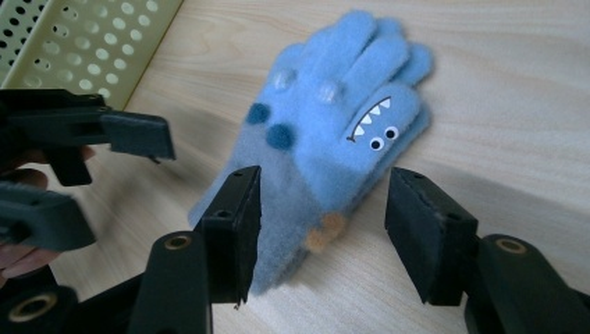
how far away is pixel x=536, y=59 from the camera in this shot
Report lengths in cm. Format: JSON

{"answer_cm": 11.5}

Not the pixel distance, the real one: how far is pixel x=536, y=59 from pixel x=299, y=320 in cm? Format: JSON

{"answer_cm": 14.4}

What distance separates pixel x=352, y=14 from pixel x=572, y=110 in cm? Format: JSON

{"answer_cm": 9.7}

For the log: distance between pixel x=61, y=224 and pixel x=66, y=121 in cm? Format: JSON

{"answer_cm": 8.4}

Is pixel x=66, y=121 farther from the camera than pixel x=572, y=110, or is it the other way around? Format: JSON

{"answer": "pixel x=66, y=121"}

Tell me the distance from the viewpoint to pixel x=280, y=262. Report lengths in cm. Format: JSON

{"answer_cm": 12.9}

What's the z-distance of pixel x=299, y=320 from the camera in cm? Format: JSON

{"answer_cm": 13.5}

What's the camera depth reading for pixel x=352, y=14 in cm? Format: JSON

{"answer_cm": 14.6}

